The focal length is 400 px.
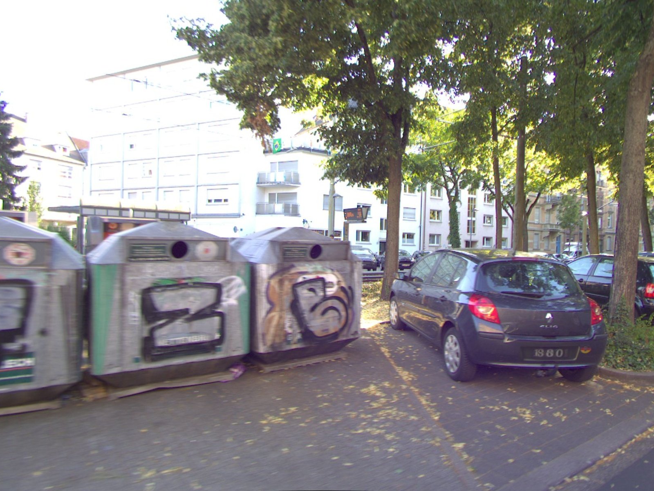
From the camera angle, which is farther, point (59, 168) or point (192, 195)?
point (59, 168)

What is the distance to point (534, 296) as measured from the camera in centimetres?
446

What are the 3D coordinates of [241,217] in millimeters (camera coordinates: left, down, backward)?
(7932, -2546, -37532)

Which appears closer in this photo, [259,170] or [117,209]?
[117,209]

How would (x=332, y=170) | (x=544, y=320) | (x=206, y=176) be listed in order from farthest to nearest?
(x=206, y=176), (x=332, y=170), (x=544, y=320)

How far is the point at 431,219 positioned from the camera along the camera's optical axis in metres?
48.4

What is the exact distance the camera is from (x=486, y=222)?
5402cm

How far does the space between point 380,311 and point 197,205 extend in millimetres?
33661

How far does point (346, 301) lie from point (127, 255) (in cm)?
257

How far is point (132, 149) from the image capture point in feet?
141

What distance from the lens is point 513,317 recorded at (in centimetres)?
424

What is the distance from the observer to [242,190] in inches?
1477

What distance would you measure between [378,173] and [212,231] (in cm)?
3053

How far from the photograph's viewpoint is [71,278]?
3.43m

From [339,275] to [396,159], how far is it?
5918 mm

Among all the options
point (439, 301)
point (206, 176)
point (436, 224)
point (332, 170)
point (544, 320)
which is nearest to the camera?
point (544, 320)

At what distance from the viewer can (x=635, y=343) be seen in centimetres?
561

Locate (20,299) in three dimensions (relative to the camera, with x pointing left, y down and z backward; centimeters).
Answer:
(247, 41, -324)

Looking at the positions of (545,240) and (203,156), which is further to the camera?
(545,240)

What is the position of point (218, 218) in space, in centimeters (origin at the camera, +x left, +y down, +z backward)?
(1023, -243, -3799)

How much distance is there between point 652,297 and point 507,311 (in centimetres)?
563

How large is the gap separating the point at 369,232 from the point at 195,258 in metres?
39.7

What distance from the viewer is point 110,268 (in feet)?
11.8
